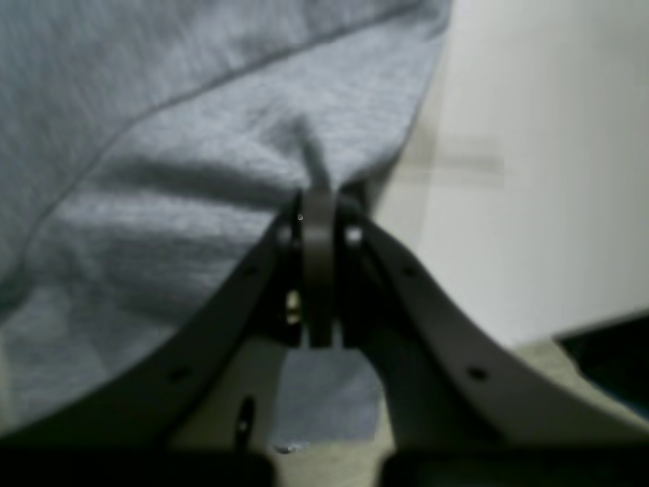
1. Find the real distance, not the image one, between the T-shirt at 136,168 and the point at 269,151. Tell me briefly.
That's roughly 5.2 centimeters.
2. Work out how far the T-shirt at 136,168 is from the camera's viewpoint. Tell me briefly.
Somewhere near 14.2 centimeters.
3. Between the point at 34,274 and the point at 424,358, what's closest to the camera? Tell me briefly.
The point at 424,358.
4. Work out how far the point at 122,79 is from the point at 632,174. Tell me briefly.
approx 19.7 centimeters
